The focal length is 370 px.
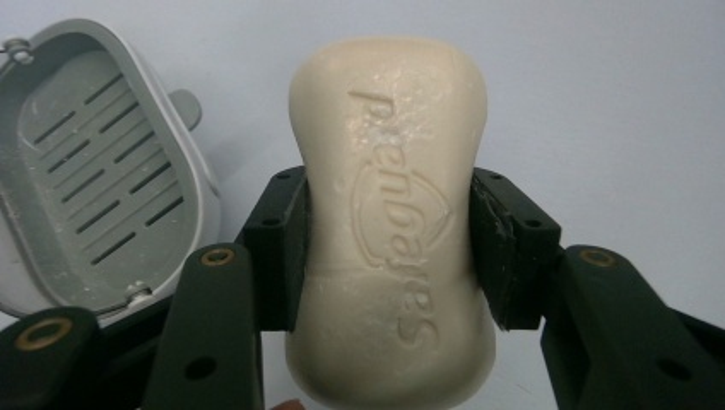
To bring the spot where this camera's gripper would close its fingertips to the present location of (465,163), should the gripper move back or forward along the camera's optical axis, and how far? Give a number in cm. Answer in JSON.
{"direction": "back", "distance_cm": 1.8}

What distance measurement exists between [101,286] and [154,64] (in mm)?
128

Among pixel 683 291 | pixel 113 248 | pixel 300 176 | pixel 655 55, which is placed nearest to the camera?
pixel 300 176

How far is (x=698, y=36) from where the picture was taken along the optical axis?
0.226 m

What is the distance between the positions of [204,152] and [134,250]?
6.6cm

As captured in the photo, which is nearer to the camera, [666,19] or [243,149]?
[243,149]

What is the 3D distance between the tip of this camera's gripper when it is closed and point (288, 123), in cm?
11.5

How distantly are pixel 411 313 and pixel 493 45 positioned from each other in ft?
0.640

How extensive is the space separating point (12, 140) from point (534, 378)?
10.62 inches

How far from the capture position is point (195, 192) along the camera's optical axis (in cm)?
14.1

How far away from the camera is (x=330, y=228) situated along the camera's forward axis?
8.4 cm

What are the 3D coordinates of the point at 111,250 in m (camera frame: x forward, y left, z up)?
(0.158, 0.108, -0.019)

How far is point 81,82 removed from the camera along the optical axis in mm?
166

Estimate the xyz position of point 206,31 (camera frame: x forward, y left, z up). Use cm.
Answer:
(21.4, 9.1, 10.1)

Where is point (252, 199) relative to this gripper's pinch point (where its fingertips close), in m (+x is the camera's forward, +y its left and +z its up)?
(0.087, 0.063, -0.001)

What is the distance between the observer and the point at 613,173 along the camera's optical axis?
0.206 metres

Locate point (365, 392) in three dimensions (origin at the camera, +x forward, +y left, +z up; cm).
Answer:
(7.8, 0.0, -4.0)

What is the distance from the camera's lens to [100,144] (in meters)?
0.163

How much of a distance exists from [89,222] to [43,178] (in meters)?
0.031

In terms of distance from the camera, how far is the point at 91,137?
16.4 centimetres

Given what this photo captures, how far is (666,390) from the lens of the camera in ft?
0.150

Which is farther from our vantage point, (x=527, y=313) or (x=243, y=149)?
(x=243, y=149)

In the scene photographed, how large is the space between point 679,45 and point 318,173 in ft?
0.860

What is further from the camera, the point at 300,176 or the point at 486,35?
the point at 486,35

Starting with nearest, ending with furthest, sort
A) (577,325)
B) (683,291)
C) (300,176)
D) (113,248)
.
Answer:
1. (577,325)
2. (300,176)
3. (113,248)
4. (683,291)

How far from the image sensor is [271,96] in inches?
8.17

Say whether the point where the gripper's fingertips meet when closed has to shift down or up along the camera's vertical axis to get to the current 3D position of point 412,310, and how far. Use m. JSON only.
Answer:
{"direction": "down", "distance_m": 0.027}
